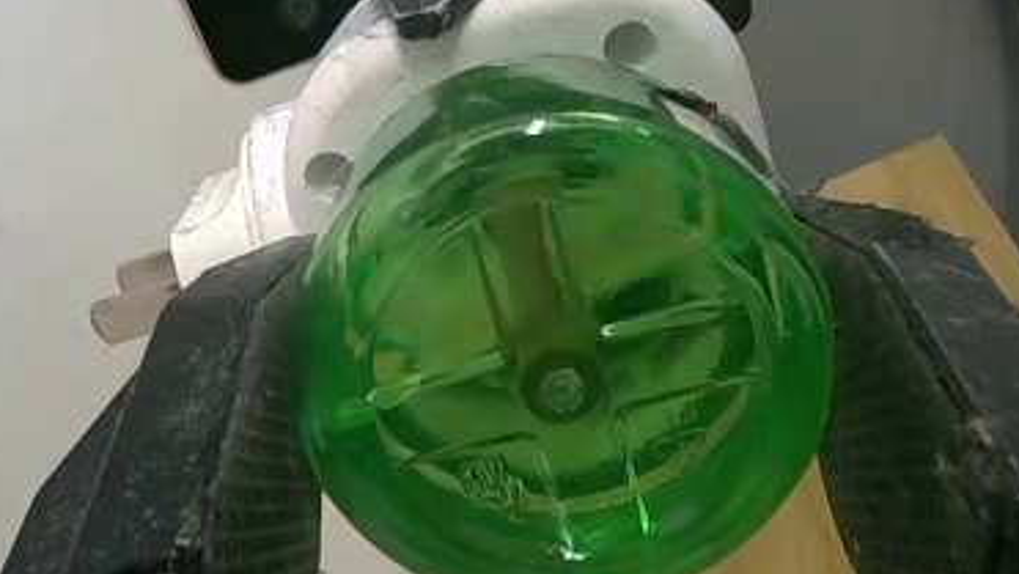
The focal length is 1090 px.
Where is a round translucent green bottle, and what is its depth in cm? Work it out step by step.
Position in the image: (564, 319)
Opposite edges: (303, 333), (830, 333)
Apparent size = 830 - 303 = 527 px
True size ≈ 4.3 cm
Distance = focal length * true size / apparent size = 1090 * 4.3 / 527 = 8.9 cm
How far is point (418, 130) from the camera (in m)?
0.097
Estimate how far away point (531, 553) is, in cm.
9.3
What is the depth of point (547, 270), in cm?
8.9
